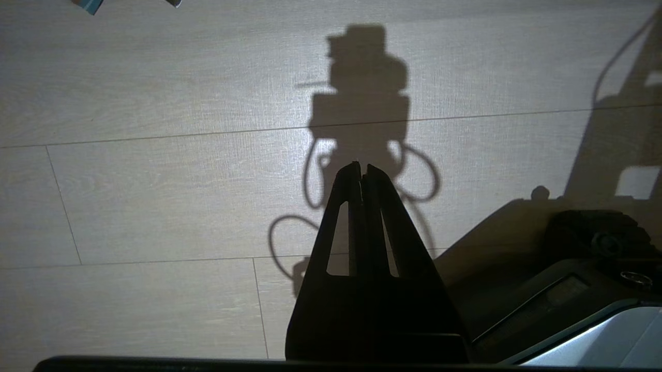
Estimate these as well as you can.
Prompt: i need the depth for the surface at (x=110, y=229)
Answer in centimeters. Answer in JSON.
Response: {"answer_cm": 53.1}

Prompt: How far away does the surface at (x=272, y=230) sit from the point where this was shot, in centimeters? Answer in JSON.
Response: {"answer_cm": 52.0}

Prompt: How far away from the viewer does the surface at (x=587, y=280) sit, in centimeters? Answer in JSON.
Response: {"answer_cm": 29.8}

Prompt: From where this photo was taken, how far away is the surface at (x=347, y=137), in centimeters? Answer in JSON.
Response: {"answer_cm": 47.9}

